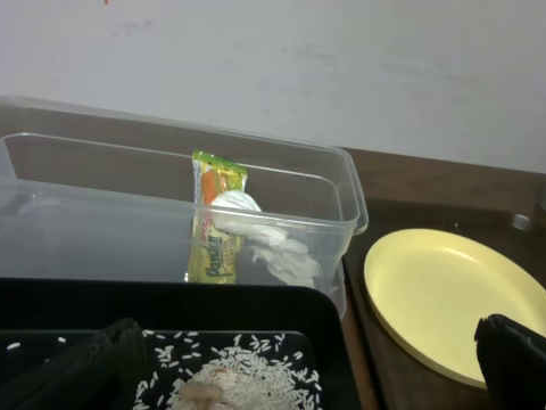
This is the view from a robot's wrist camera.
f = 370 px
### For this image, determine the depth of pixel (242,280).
293 mm

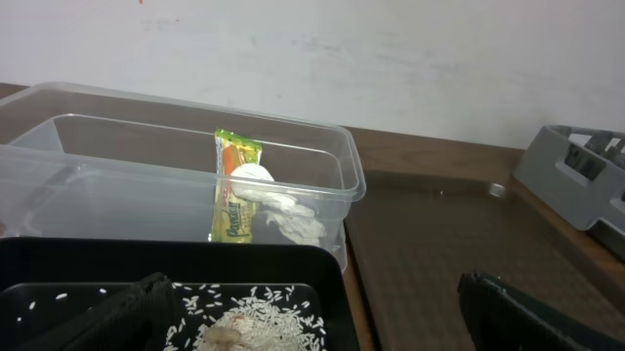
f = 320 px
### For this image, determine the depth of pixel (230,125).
352 mm

